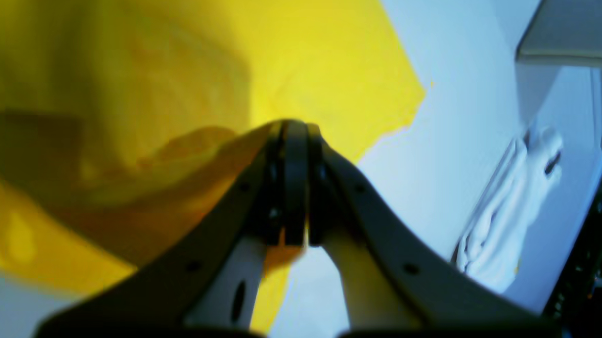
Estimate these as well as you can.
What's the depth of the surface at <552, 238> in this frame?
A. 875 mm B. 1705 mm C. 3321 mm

A.

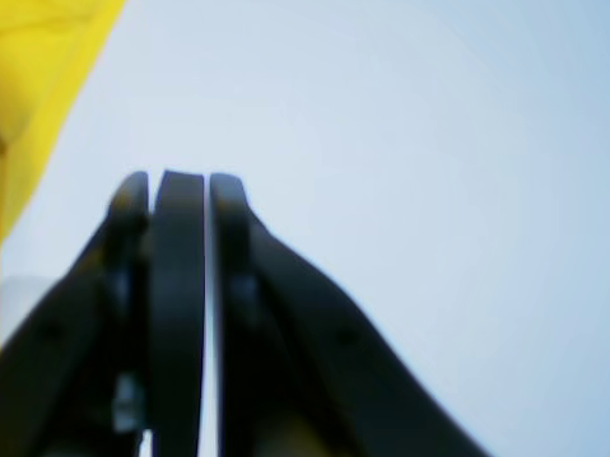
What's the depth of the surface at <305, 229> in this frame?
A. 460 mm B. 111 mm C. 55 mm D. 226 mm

D.

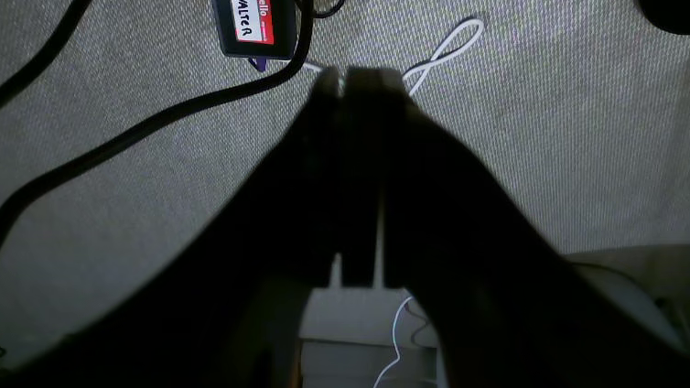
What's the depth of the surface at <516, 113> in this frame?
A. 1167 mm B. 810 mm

B.

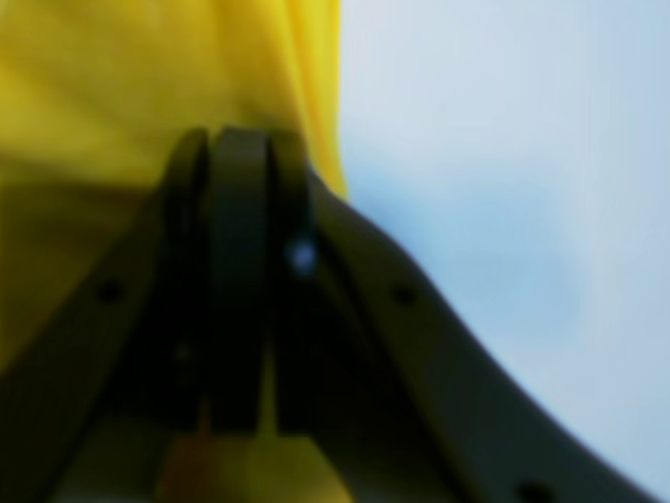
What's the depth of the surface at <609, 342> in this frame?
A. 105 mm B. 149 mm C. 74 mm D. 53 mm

B.

